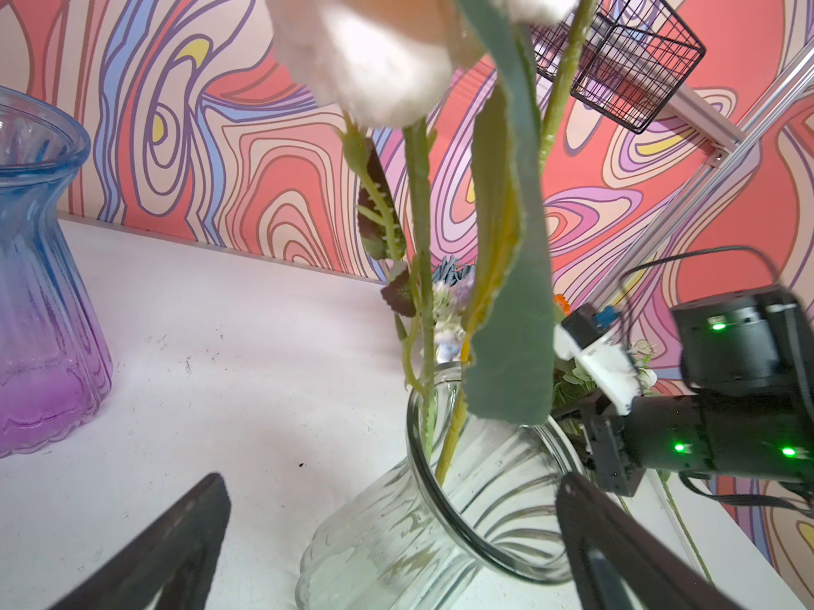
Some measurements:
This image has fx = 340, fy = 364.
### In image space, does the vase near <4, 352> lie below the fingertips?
No

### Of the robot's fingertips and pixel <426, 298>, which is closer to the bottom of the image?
The robot's fingertips

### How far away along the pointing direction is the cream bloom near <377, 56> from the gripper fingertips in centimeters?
1.2cm

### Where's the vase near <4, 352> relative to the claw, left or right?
Left

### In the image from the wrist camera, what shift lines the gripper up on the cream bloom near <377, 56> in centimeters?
Left 0.3cm and up 9.7cm

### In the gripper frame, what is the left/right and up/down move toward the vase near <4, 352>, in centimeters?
Left 23.6cm and down 3.3cm

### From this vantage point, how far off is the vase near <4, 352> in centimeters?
20.8cm

